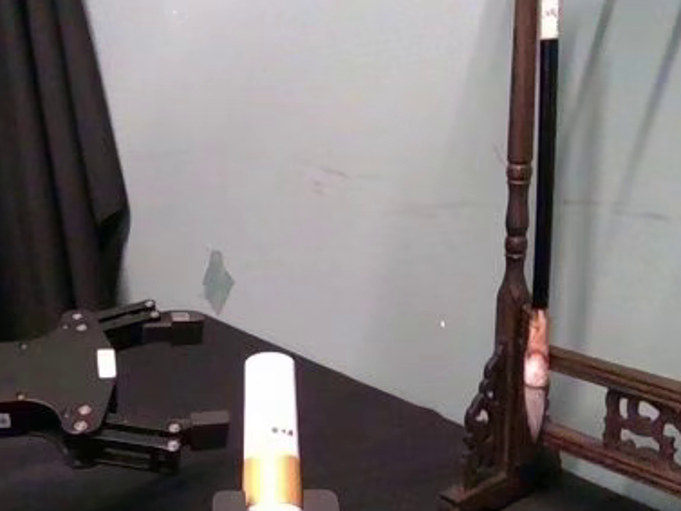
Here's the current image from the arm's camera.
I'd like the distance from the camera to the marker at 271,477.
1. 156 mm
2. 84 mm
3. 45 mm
1.
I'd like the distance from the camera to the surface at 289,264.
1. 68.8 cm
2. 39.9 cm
1.
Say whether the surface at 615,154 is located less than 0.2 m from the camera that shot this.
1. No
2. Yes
1.
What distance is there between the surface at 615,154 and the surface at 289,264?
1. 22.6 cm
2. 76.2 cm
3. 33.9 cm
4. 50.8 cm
3.
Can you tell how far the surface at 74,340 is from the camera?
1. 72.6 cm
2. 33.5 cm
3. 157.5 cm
2.
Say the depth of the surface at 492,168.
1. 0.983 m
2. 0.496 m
2.
